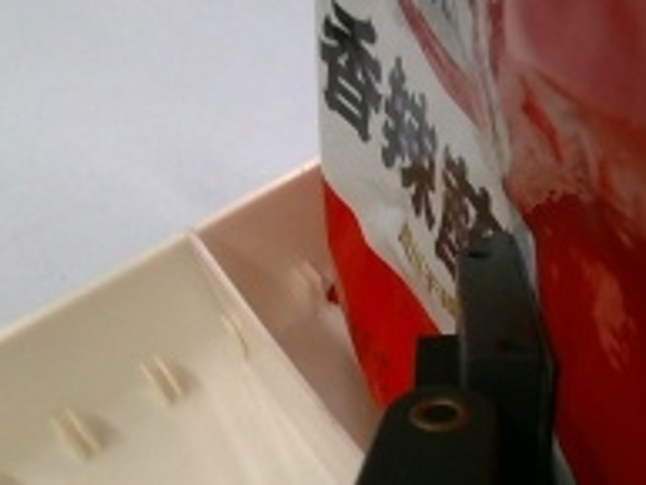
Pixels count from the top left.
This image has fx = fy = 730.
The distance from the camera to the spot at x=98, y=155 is 295 millimetres.
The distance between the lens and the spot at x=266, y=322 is 228 millimetres.
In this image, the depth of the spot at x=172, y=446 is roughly 213 millimetres.
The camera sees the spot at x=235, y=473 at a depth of 206 millimetres.
